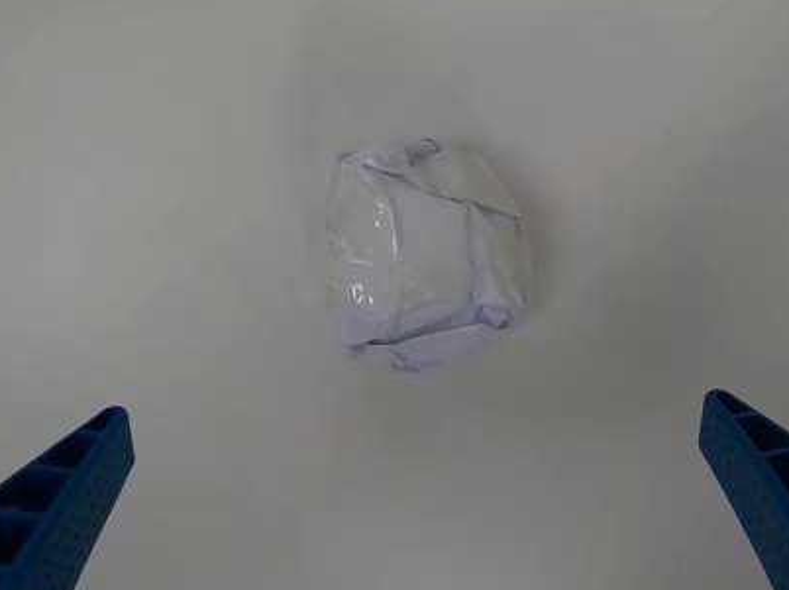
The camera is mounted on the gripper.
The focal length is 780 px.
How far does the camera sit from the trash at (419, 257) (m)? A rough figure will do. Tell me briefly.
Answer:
The trash at (419, 257) sits 0.23 m from the camera.
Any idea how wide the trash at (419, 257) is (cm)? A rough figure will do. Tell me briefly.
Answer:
For the trash at (419, 257), the width is 6 cm.
